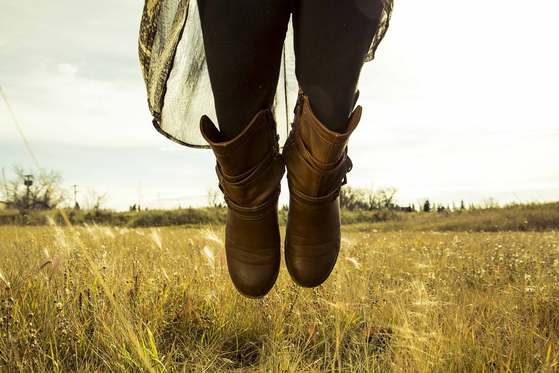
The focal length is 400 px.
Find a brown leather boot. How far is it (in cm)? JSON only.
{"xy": [315, 194], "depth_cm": 68.9}
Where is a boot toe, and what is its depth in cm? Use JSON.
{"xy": [253, 276], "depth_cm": 72.9}
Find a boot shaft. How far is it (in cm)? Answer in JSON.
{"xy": [316, 153], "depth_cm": 63.8}
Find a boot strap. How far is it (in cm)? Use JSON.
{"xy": [255, 210], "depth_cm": 69.6}
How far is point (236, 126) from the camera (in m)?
0.628
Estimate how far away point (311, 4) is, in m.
0.564
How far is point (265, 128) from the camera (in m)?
0.635
